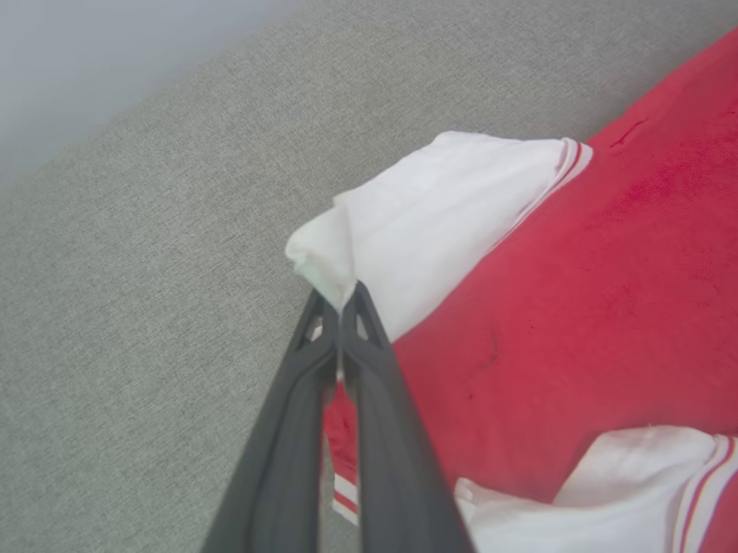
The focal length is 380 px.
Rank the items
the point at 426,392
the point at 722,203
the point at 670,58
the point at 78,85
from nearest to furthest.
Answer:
1. the point at 426,392
2. the point at 722,203
3. the point at 670,58
4. the point at 78,85

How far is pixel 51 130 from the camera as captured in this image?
0.38 meters

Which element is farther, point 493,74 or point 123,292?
point 493,74

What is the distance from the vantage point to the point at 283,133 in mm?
241

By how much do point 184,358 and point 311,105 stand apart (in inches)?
6.96

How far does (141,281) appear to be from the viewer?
21.4cm

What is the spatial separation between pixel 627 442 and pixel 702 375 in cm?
6.3

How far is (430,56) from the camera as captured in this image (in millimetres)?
255

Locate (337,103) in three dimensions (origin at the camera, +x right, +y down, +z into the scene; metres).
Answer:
(-0.020, -0.116, 0.245)

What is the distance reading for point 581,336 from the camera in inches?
7.90

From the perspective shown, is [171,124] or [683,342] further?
[171,124]

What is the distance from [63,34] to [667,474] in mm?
539

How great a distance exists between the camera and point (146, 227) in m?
0.23

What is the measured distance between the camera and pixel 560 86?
0.796 ft

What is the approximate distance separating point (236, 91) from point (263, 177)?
7.9cm

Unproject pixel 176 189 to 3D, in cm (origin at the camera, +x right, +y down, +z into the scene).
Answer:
(-12.2, -5.6, 23.3)

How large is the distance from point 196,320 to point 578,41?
309 mm

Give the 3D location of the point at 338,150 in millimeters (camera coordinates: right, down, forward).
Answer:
(-19, -79, 234)

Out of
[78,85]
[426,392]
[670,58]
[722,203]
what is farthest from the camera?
[78,85]

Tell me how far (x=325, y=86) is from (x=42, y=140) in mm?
351

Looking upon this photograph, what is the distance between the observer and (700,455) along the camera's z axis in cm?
17.1

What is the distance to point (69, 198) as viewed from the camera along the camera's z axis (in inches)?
9.36

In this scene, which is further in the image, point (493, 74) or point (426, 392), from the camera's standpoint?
point (493, 74)
